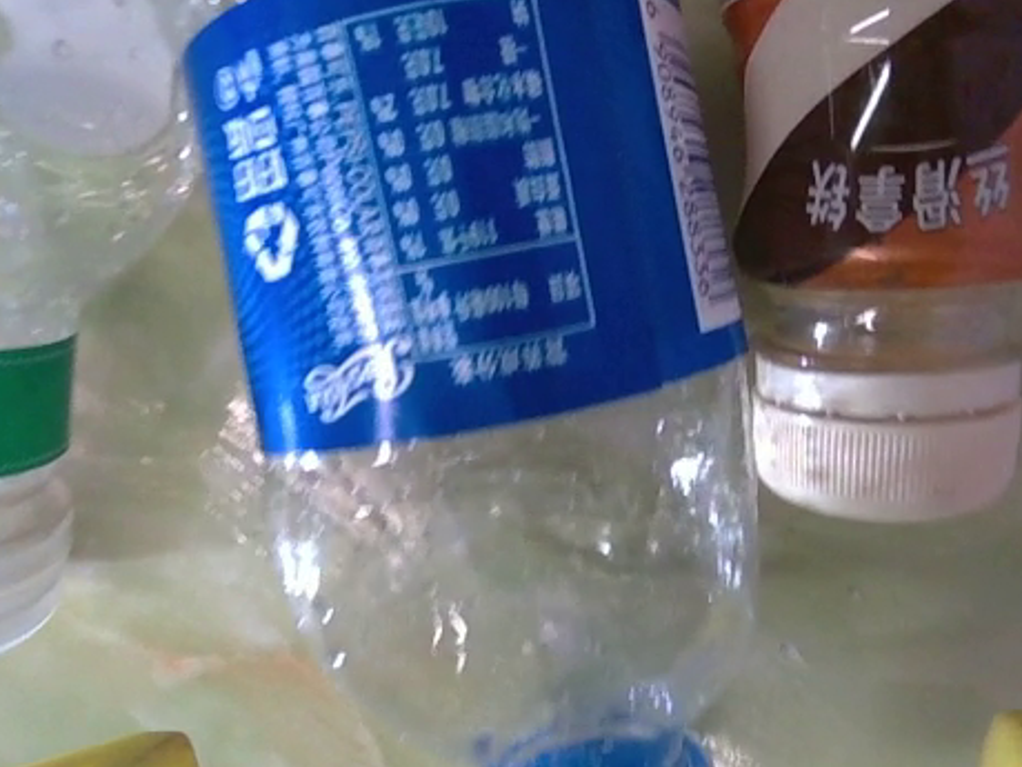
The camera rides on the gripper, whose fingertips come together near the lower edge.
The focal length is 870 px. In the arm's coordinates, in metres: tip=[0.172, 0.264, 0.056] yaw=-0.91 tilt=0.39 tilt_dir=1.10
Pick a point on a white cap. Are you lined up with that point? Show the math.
White cap: pixel (849, 445)
Going straight down, the gripper lands at: (593, 752)
Gap right in the picture ≈ 0.029 m
Gap up in the picture ≈ 0.032 m
Picture right, in the arm's axes = (cos(yaw), sin(yaw)) = (cos(-0.91), sin(-0.91)) = (0.614, -0.790)
Picture up, in the arm's axes = (-sin(yaw), cos(yaw)) = (0.790, 0.614)
Move = gap right * picture right + gap up * picture up = 0.029 * (0.614, -0.790) + 0.032 * (0.790, 0.614) = (0.043, -0.003) m
Goal = tip + move = (0.172, 0.264) + (0.043, -0.003) = (0.215, 0.261) m
Length of the move = sqrt(0.043^2 + (-0.003)^2) = 0.043 m
Lined up (within 0.02 m)? 0.043 >= 0.02, so no
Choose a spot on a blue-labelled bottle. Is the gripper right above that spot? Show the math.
Blue-labelled bottle: pixel (445, 101)
Going straight down, the gripper lands at: (593, 752)
Gap right in the picture ≈ -0.008 m
Gap up in the picture ≈ 0.066 m
Picture right, in the arm's axes = (cos(yaw), sin(yaw)) = (cos(-0.91), sin(-0.91)) = (0.614, -0.790)
Picture up, in the arm's axes = (-sin(yaw), cos(yaw)) = (0.790, 0.614)
Move = gap right * picture right + gap up * picture up = -0.008 * (0.614, -0.790) + 0.066 * (0.790, 0.614) = (0.047, 0.047) m
Goal = tip + move = (0.172, 0.264) + (0.047, 0.047) = (0.219, 0.311) m
Length of the move = sqrt(0.047^2 + 0.047^2) = 0.066 m
Lined up (within 0.02 m)? 0.066 >= 0.02, so no
